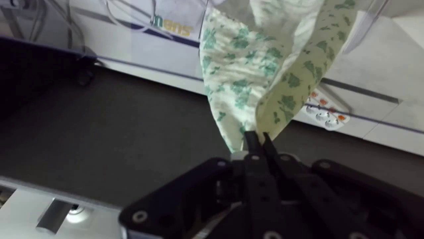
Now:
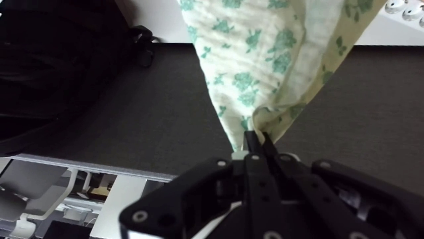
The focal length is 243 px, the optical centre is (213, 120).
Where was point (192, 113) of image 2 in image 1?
[120, 140]
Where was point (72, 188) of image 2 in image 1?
out of view
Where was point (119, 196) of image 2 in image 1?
[15, 211]
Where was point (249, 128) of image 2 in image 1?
moved
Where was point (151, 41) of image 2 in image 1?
[94, 63]
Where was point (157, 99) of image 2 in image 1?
[87, 120]
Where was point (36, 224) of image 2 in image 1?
out of view
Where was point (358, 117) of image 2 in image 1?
hidden
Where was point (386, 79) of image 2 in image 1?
[281, 142]
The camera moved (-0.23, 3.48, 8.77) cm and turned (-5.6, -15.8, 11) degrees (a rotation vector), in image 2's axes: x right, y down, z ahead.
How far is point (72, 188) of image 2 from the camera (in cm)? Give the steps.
Match in image 1: out of view, so can't triangulate
Depth ≈ 270.6 cm
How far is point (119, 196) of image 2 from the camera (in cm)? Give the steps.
Match in image 1: (15, 211)
Lens distortion: small
Corrected for the turn = (15, 211) rotated by (5.6, 15.8, -11) degrees = (126, 197)
Parallax in x = 126 - 119 = 7 px, too small to triangulate
Depth ≈ 87.0 cm
